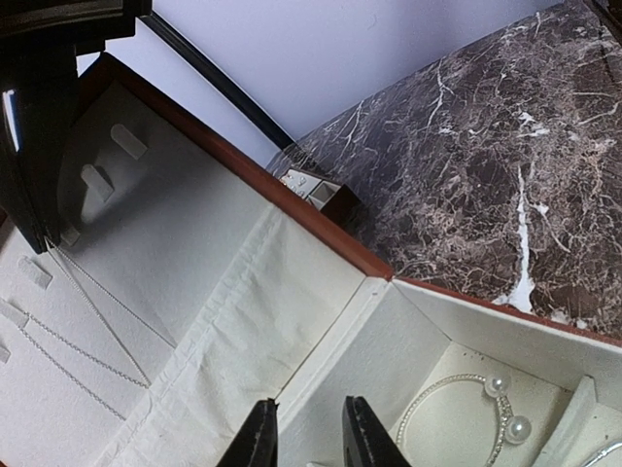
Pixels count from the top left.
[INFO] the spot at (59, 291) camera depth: 125 millimetres.
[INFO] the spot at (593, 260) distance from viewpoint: 118 millimetres.
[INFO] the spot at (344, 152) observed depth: 459 millimetres.
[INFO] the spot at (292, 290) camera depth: 145 millimetres.
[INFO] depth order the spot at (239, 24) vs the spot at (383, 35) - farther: The spot at (239, 24).
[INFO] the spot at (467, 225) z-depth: 202 millimetres.
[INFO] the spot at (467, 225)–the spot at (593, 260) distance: 91 millimetres.
